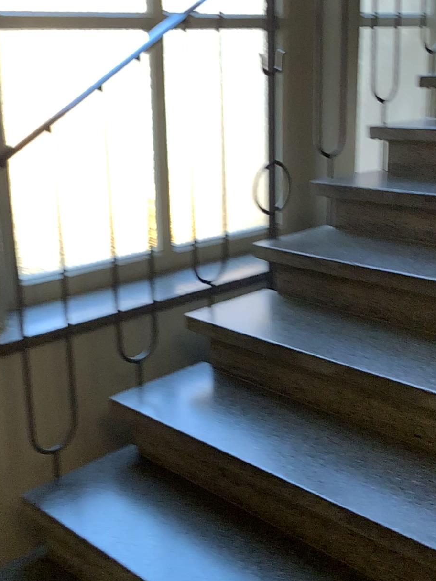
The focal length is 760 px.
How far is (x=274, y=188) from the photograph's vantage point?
2.98m

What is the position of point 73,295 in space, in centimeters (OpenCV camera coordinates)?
(-48, 2, 254)

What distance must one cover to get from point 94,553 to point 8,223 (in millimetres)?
953

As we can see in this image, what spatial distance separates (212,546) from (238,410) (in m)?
0.44

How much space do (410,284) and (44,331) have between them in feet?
3.36

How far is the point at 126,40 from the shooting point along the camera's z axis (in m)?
2.53

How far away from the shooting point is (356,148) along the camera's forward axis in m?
2.86

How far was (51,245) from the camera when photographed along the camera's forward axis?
253 cm

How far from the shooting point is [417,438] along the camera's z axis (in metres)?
1.88

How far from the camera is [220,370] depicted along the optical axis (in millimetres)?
2325

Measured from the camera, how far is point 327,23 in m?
2.96

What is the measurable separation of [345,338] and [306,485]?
54 cm

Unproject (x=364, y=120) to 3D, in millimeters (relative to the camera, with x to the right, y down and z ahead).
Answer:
(551, -647, 2913)

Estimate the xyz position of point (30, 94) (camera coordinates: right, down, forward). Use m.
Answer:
(-0.59, -0.61, 2.35)

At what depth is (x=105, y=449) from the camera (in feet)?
8.24

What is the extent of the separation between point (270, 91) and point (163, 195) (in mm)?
639

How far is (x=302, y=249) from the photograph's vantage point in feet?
7.88

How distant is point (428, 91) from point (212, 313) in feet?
4.39
